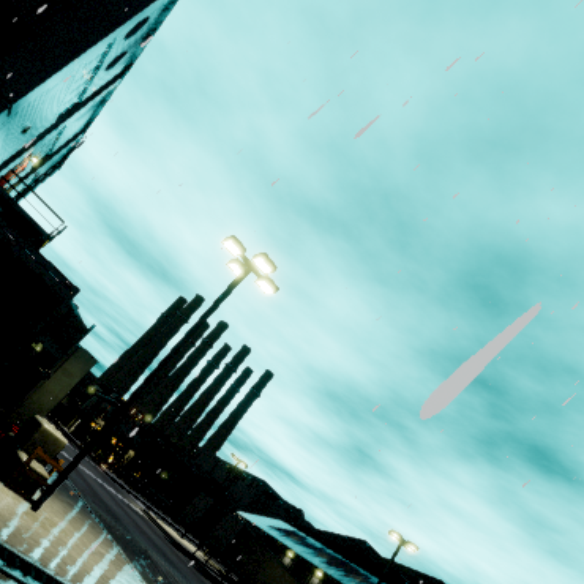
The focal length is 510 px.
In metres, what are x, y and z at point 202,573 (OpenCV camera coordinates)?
(-6.65, 21.05, 35.59)

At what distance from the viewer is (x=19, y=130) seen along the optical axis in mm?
17502

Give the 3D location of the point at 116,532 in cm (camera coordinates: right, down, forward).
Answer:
(-830, 1142, 2262)

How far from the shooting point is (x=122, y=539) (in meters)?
22.3

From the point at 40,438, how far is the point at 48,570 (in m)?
6.39

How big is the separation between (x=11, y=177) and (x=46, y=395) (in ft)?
37.9

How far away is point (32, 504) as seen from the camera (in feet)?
43.0

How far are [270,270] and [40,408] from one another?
11.8 meters

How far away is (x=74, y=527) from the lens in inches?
592

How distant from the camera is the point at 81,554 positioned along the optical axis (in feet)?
40.9

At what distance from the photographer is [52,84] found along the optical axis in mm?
14828

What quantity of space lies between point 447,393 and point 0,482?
15909 mm

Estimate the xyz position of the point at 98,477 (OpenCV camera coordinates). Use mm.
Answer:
(-18824, 18216, 47084)

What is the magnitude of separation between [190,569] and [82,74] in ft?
97.1

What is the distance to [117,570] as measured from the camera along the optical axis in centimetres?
1391

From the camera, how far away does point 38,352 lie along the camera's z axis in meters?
6.82

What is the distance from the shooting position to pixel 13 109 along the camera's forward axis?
13.9 metres
